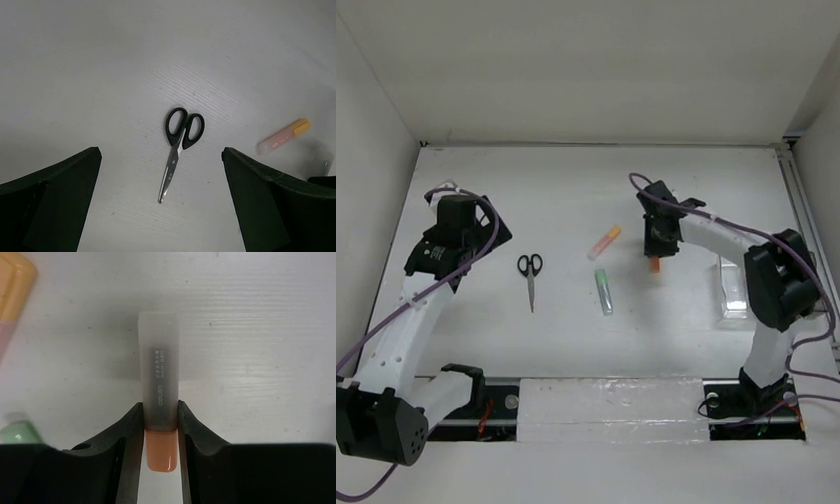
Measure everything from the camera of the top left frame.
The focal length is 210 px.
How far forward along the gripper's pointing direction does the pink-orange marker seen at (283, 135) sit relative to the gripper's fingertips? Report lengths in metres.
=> 0.145
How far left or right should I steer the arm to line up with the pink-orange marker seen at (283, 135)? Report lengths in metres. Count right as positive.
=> +0.218
